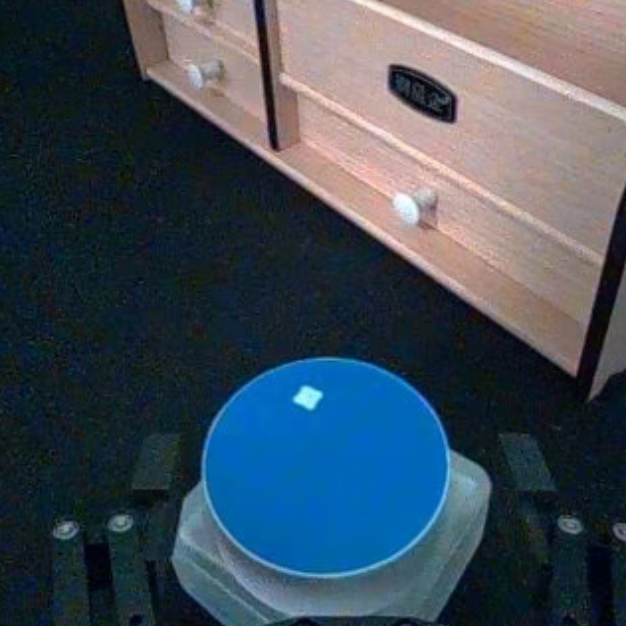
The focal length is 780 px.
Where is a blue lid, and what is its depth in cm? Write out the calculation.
Pixel: (327, 450)
Opposite edges: (203, 468), (448, 468)
Span in the image = 448 - 203 = 245 px
Real span ≈ 5.2 cm
Distance = focal length * real span / span in the image = 780 * 5.2 / 245 = 16.6 cm
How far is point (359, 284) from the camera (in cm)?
28.5
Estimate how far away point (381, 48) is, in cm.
26.3
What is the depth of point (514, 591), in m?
0.201
